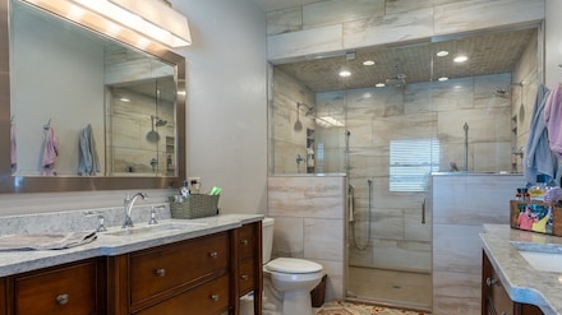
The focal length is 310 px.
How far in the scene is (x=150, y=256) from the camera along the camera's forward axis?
1.37 meters

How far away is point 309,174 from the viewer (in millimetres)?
3114

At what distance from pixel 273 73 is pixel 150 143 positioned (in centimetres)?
168

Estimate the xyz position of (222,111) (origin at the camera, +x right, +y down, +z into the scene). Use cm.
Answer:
(-44, -37, 266)

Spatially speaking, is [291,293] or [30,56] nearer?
[30,56]

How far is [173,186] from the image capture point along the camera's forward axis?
2201 mm

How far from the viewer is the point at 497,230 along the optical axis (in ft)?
4.76

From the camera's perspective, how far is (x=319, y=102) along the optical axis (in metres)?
3.95

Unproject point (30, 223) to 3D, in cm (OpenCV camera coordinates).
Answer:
(-106, 30, 149)

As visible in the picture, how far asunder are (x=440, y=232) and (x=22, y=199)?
8.65 ft

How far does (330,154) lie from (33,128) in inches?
113

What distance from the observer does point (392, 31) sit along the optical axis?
272 cm

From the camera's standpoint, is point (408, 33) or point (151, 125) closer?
point (151, 125)

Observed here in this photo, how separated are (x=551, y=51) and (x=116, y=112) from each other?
2.91m

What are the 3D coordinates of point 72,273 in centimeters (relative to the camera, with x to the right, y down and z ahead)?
(-70, 41, 115)

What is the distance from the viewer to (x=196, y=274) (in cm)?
160

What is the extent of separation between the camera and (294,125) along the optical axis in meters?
3.69

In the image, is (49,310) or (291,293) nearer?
(49,310)

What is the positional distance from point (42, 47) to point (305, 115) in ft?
8.66

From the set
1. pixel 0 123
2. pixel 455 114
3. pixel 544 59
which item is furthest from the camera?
pixel 455 114

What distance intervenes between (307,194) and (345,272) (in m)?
0.83

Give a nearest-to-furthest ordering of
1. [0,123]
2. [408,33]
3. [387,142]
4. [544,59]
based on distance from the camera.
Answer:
[0,123] → [544,59] → [408,33] → [387,142]

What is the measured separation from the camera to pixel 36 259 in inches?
41.2
